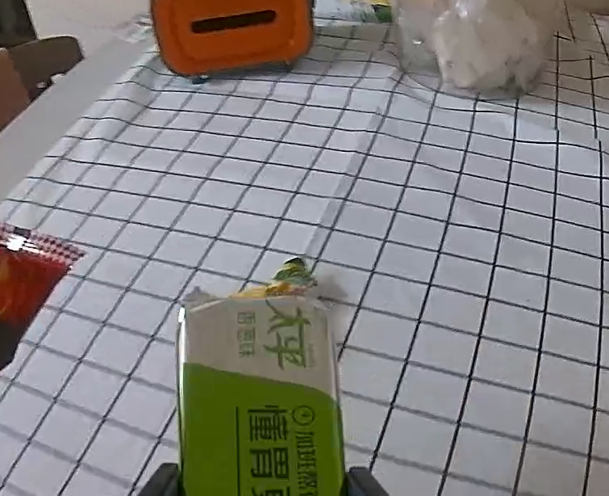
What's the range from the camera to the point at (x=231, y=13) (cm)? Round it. 66
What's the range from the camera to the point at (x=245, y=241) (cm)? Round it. 52
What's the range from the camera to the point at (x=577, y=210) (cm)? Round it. 52
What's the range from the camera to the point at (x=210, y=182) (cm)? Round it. 58
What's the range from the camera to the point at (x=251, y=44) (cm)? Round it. 69
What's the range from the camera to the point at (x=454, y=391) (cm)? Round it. 40
